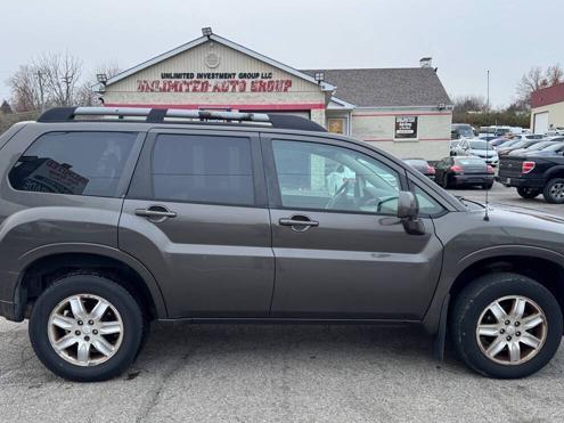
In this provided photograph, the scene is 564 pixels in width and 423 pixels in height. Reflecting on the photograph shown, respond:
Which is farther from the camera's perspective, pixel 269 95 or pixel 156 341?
pixel 269 95

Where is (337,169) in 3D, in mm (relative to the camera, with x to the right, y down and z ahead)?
(414, -311, 3859)

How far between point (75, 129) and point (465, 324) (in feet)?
10.5

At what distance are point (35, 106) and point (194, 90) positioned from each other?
56589 millimetres

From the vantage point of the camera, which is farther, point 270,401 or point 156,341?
point 156,341

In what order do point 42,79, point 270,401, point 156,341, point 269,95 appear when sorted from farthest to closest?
1. point 42,79
2. point 269,95
3. point 156,341
4. point 270,401

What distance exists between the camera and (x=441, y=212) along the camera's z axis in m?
3.83

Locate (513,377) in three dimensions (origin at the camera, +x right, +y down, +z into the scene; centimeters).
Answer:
(172, 124, 380)

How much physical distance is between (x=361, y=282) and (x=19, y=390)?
8.40 feet

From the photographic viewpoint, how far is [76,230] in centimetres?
363

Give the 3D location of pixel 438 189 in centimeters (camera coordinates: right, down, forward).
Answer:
(118, -16, 392)

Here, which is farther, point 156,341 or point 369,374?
point 156,341

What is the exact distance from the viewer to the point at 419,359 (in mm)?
4168

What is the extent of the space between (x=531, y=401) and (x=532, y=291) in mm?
773

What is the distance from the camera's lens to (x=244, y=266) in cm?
367

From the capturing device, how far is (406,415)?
129 inches

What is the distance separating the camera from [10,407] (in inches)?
134

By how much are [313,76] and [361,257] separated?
17.9m

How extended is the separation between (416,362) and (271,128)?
2180mm

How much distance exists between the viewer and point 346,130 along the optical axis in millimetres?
27238

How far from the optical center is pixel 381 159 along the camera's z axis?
3.89 m

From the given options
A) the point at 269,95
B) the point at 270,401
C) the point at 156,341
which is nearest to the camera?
the point at 270,401

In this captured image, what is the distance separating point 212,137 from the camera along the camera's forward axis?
385 cm
